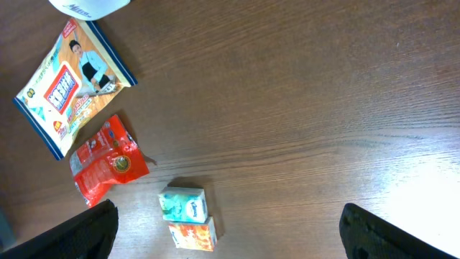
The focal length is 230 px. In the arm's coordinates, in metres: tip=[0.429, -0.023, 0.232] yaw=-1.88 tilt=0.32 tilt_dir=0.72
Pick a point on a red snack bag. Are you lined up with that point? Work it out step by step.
Red snack bag: at (108, 162)
Spot straight below the gripper: (276, 110)
Offset right in the picture ≈ -0.267 m
Offset up in the picture ≈ -0.099 m
Picture right, in the arm's axes = (cos(yaw), sin(yaw)) = (cos(-1.88), sin(-1.88)) = (-0.304, -0.953)
Picture up, in the arm's axes = (-sin(yaw), cos(yaw)) = (0.953, -0.304)
Move = offset right × picture right + offset up × picture up = -0.267 × (-0.304, -0.953) + (-0.099) × (0.953, -0.304) = (-0.013, 0.285) m
New position = tip + move = (0.429, -0.023) + (-0.013, 0.285) = (0.416, 0.262) m
Distance to move = √((-0.013)² + 0.285²) = 0.285 m
Lined up (within 0.02 m)? 0.285 ≥ 0.02, so no
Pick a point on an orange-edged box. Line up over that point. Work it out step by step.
Orange-edged box: at (194, 236)
Spot straight below the gripper: (276, 110)
Offset right in the picture ≈ -0.118 m
Offset up in the picture ≈ -0.214 m
Picture right, in the arm's axes = (cos(yaw), sin(yaw)) = (cos(-1.88), sin(-1.88)) = (-0.304, -0.953)
Picture up, in the arm's axes = (-sin(yaw), cos(yaw)) = (0.953, -0.304)
Move = offset right × picture right + offset up × picture up = -0.118 × (-0.304, -0.953) + (-0.214) × (0.953, -0.304) = (-0.168, 0.178) m
New position = tip + move = (0.429, -0.023) + (-0.168, 0.178) = (0.261, 0.155) m
Distance to move = √((-0.168)² + 0.178²) = 0.245 m
Lined up before moving (within 0.02 m)? 0.245 ≥ 0.02, so no
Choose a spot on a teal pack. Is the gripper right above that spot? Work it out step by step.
Teal pack: at (182, 201)
Spot straight below the gripper: (276, 110)
Offset right in the picture ≈ -0.134 m
Offset up in the picture ≈ -0.149 m
Picture right, in the arm's axes = (cos(yaw), sin(yaw)) = (cos(-1.88), sin(-1.88)) = (-0.304, -0.953)
Picture up, in the arm's axes = (-sin(yaw), cos(yaw)) = (0.953, -0.304)
Move = offset right × picture right + offset up × picture up = -0.134 × (-0.304, -0.953) + (-0.149) × (0.953, -0.304) = (-0.101, 0.173) m
New position = tip + move = (0.429, -0.023) + (-0.101, 0.173) = (0.328, 0.150) m
Distance to move = √((-0.101)² + 0.173²) = 0.200 m
Lined up (within 0.02 m)? 0.200 ≥ 0.02, so no
